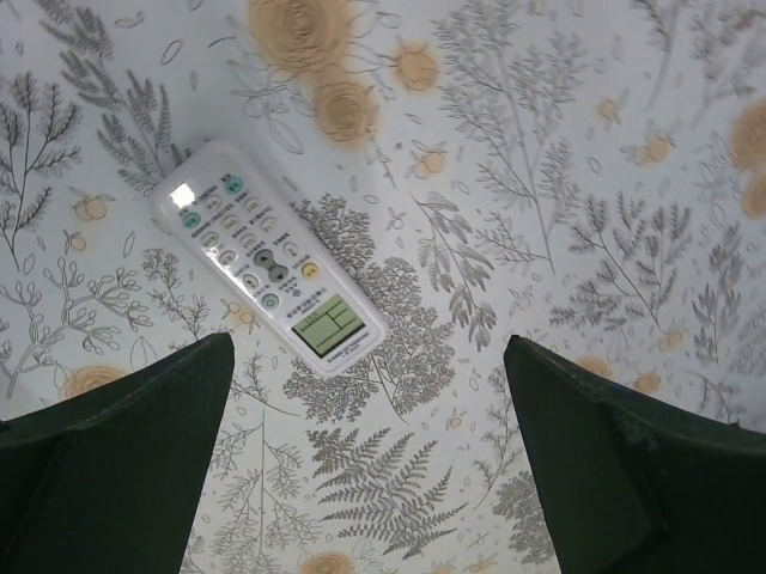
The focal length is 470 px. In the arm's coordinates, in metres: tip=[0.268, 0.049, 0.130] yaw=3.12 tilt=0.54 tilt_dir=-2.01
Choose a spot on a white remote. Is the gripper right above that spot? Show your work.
White remote: pixel (217, 203)
Spot straight below the gripper: (328, 261)
Error right in the picture: about -0.049 m
Error up in the picture: about 0.031 m
Picture right, in the arm's axes = (cos(yaw), sin(yaw)) = (cos(3.12), sin(3.12)) = (-1.000, 0.022)
Picture up, in the arm's axes = (-sin(yaw), cos(yaw)) = (-0.022, -1.000)
Move = error right * picture right + error up * picture up = -0.049 * (-1.000, 0.022) + 0.031 * (-0.022, -1.000) = (0.048, -0.032) m
New position = tip + move = (0.268, 0.049) + (0.048, -0.032) = (0.316, 0.017) m
Distance to move = sqrt(0.048^2 + (-0.032)^2) = 0.058 m
Lined up (within 0.02 m)? 0.058 >= 0.02, so no
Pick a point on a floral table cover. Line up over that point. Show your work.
Floral table cover: pixel (539, 170)
Spot straight below the gripper: (328, 261)
Error right in the picture: about 0.118 m
Error up in the picture: about 0.039 m
Picture right, in the arm's axes = (cos(yaw), sin(yaw)) = (cos(3.12), sin(3.12)) = (-1.000, 0.022)
Picture up, in the arm's axes = (-sin(yaw), cos(yaw)) = (-0.022, -1.000)
Move = error right * picture right + error up * picture up = 0.118 * (-1.000, 0.022) + 0.039 * (-0.022, -1.000) = (-0.119, -0.036) m
New position = tip + move = (0.268, 0.049) + (-0.119, -0.036) = (0.149, 0.013) m
Distance to move = sqrt((-0.119)^2 + (-0.036)^2) = 0.124 m
Lined up before moving (within 0.02 m)? 0.124 >= 0.02, so no
